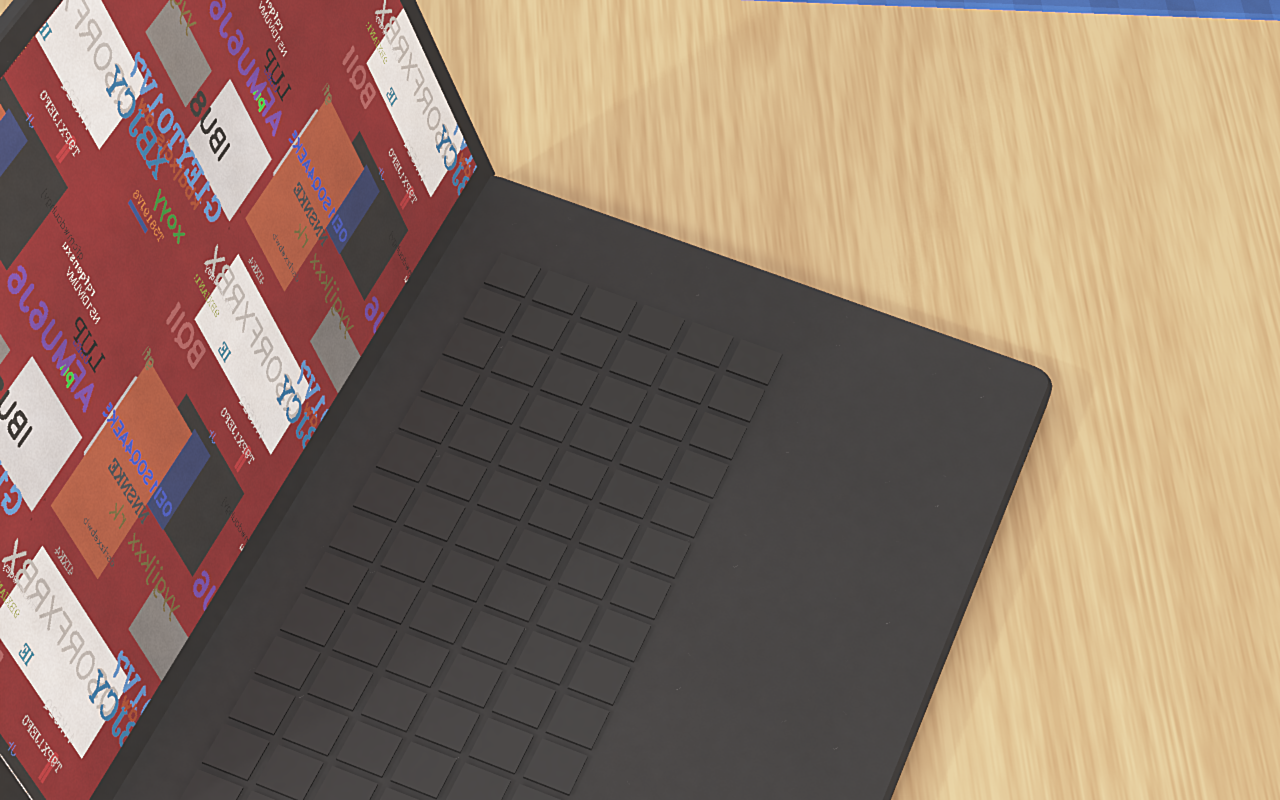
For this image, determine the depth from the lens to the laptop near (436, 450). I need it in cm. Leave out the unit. 103.5
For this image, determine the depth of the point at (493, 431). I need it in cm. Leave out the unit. 104.2
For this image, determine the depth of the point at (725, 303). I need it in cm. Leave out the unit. 109.3
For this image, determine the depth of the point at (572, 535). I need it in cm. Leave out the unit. 101.7
